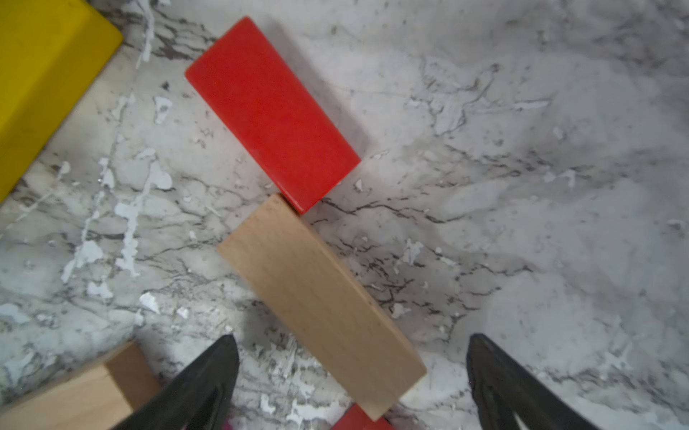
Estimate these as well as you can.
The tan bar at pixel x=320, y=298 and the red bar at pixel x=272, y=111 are 0.065 metres apart.
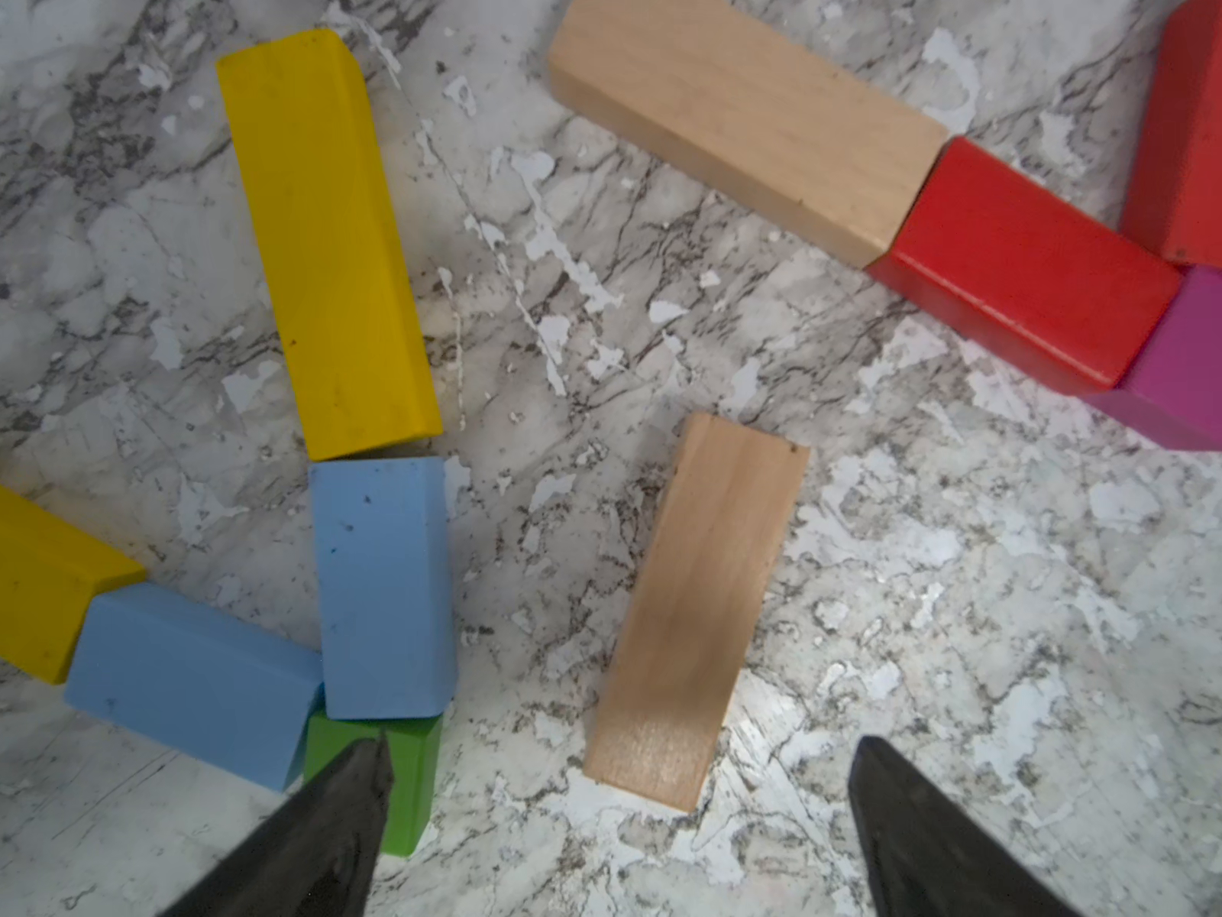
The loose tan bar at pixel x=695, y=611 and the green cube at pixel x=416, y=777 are 0.078 metres apart.
